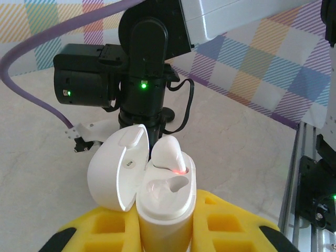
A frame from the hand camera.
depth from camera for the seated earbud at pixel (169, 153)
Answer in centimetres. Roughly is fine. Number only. 9
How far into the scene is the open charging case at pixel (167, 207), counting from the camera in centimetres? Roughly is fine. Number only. 7
